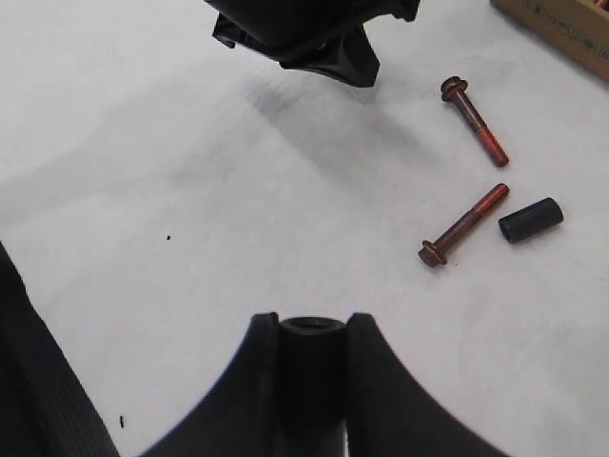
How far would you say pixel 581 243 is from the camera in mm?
294

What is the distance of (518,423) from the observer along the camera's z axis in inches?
10.74

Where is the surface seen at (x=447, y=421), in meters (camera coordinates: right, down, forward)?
(0.019, 0.029, 0.065)

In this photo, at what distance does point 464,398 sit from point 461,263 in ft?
0.27

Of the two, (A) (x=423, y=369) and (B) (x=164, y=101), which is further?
(B) (x=164, y=101)

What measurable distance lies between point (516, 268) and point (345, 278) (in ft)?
0.36

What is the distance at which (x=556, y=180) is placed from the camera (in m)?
0.31

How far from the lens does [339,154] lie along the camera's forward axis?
36.1cm

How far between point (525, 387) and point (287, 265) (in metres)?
0.17

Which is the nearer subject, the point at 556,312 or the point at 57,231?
the point at 556,312

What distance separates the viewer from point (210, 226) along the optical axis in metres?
0.37

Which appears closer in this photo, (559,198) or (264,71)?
(559,198)

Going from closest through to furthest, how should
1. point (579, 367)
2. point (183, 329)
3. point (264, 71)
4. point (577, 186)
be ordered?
point (579, 367) → point (577, 186) → point (183, 329) → point (264, 71)

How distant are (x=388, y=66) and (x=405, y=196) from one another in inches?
4.42

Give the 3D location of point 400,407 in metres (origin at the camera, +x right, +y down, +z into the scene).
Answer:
(0.013, 0.029, 0.068)

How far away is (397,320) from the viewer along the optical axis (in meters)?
0.31

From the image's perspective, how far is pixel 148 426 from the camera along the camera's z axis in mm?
334

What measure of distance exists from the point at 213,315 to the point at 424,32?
275 millimetres

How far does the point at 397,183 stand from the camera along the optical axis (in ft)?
1.12

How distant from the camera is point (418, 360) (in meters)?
0.30

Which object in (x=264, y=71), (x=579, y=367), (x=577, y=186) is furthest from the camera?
(x=264, y=71)

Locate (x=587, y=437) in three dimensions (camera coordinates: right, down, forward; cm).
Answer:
(15.5, 12.7, 26.1)

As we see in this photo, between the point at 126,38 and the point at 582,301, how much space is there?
454mm
